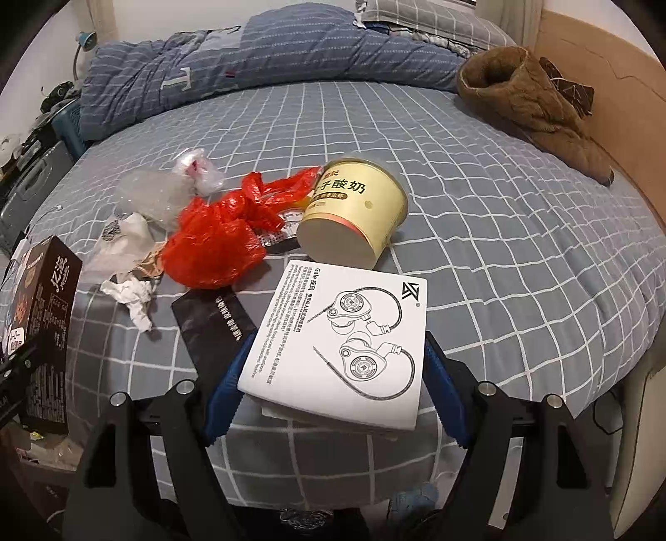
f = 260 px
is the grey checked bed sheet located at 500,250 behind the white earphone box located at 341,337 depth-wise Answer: yes
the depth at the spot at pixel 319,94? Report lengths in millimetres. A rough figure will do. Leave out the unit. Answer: 567
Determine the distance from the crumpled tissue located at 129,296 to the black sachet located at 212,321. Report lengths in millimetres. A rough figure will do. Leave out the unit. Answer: 90
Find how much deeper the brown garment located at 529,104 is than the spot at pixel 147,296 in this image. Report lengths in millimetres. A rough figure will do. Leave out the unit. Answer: 180
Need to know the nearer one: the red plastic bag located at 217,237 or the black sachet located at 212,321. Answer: red plastic bag
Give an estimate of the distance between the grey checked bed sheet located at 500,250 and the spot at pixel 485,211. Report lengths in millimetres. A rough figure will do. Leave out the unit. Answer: 61
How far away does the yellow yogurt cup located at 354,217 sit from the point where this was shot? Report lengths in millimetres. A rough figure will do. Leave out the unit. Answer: 166
